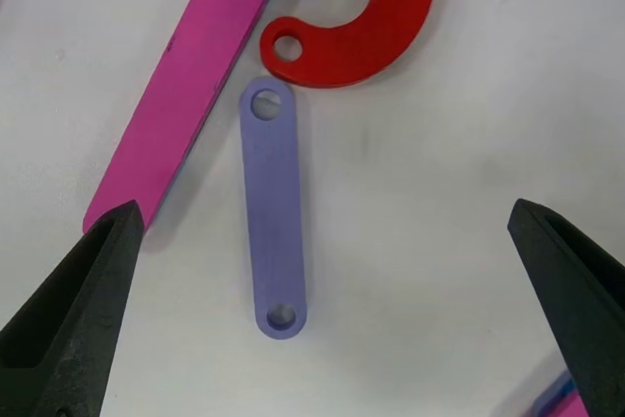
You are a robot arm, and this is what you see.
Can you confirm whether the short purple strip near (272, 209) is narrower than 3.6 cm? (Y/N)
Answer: Y
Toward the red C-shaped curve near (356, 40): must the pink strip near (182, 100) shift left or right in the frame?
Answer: right
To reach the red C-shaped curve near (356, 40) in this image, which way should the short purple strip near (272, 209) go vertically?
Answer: up
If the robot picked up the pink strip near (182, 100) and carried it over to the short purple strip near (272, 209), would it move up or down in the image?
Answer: down
